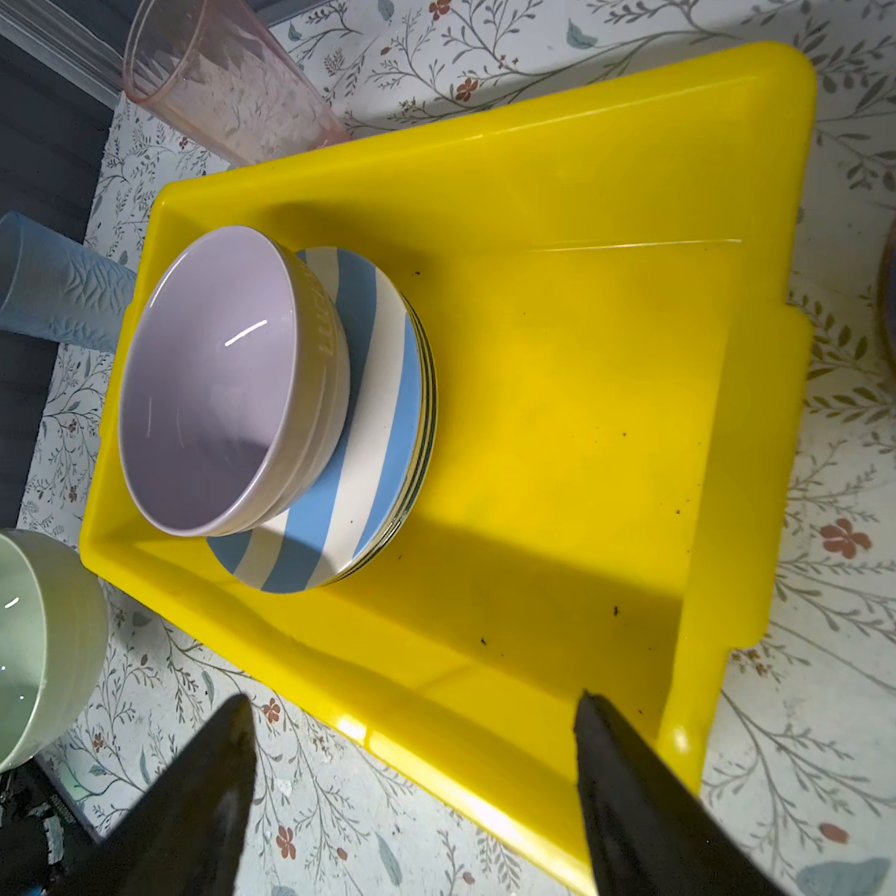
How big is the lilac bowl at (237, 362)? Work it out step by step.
Real size ~ 15.2 cm
Opposite edges: (233, 226), (233, 532)
Apparent size = 532 - 226 = 306 px
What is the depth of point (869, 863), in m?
0.182
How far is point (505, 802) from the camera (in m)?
0.161
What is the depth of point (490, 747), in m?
0.189
